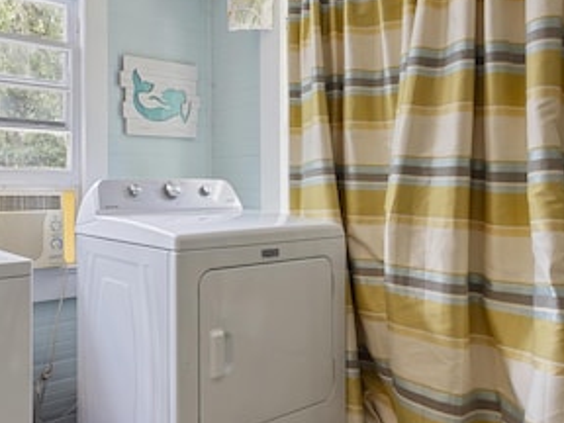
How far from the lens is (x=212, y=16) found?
2629 mm

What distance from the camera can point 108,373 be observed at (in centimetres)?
167

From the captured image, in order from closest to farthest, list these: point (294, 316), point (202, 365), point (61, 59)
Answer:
point (202, 365)
point (294, 316)
point (61, 59)

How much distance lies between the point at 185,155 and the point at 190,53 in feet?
1.76

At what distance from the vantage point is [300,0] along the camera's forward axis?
2122 millimetres

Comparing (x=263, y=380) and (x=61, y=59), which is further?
(x=61, y=59)

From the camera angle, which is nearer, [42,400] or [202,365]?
[202,365]

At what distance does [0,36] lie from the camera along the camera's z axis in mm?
1833

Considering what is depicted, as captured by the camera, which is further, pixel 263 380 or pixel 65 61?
pixel 65 61

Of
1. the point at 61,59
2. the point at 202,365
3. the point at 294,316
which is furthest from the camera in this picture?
the point at 61,59

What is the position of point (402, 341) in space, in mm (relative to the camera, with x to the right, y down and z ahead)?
(367, 430, 1870)

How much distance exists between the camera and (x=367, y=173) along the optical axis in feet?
6.57

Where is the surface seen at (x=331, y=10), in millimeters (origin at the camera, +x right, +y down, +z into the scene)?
(173, -800, 2062)

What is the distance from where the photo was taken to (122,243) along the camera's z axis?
1566mm

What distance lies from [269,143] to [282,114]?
0.15 metres

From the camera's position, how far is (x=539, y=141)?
5.18 ft

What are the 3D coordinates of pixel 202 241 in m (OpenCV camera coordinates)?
(-0.24, 0.09, 1.43)

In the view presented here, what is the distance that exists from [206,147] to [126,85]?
611 mm

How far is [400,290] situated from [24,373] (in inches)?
49.3

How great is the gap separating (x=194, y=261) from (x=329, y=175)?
2.58 ft

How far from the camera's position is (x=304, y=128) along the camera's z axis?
2111mm

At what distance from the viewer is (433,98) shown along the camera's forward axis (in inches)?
71.6

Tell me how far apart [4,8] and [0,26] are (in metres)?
0.08
